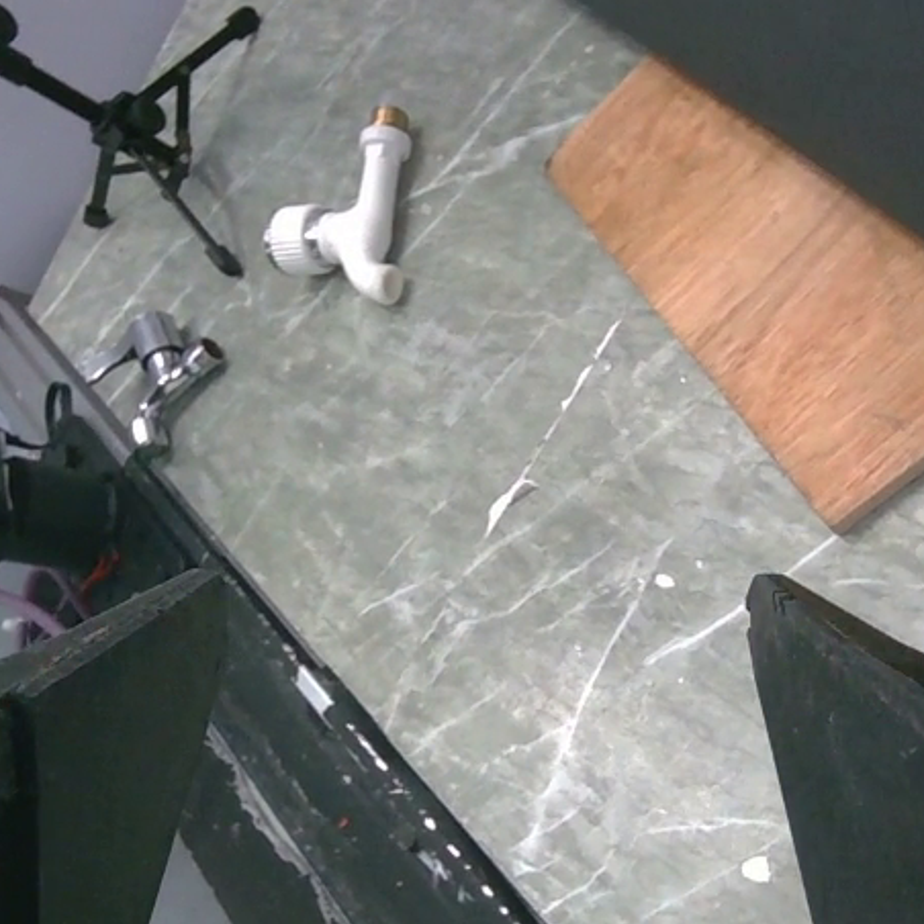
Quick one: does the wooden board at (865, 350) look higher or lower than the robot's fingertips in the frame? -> Higher.
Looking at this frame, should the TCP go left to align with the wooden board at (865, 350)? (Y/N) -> N.
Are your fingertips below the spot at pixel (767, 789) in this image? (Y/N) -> N.
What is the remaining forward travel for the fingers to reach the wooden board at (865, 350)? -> 15.1 centimeters.
